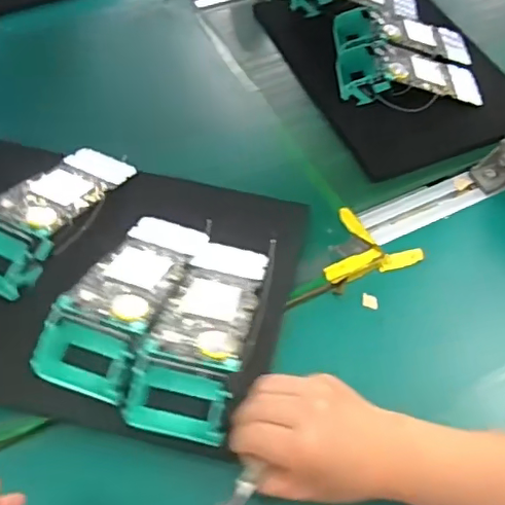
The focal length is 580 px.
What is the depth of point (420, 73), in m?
0.67
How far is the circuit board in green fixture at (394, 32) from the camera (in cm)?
74.9
